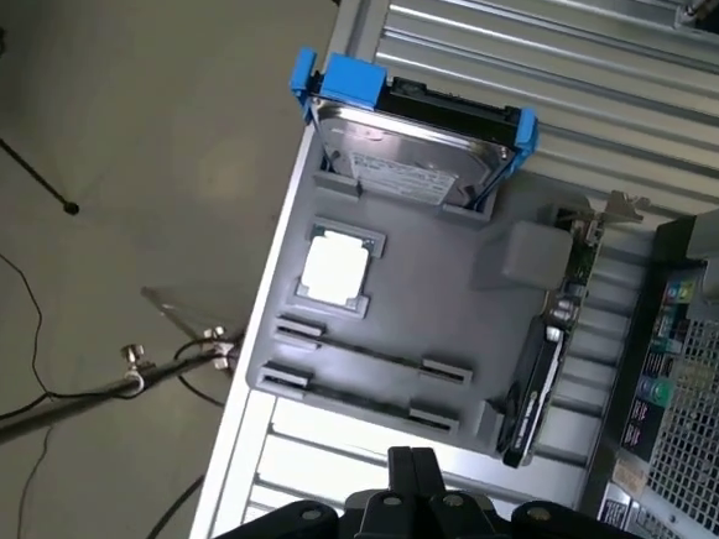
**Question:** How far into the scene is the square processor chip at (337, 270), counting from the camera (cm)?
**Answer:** 35.5 cm

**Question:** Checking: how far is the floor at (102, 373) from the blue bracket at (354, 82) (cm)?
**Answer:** 126.6 cm

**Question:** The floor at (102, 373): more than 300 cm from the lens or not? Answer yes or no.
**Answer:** No

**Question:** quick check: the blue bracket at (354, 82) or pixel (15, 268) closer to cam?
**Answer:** The blue bracket at (354, 82)

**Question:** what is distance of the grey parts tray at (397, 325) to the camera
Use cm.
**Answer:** 36.3 cm

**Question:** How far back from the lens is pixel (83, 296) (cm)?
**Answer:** 126.2 cm

